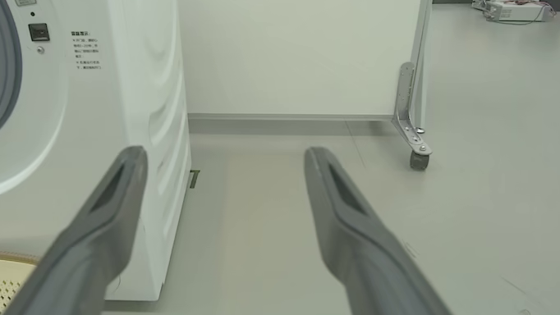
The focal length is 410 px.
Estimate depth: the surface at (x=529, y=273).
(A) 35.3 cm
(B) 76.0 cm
B
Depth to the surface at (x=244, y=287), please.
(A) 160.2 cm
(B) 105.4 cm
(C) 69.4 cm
C
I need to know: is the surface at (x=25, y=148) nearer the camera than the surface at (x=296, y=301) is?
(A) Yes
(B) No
A
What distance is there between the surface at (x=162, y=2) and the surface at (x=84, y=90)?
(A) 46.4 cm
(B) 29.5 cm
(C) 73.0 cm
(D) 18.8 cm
B
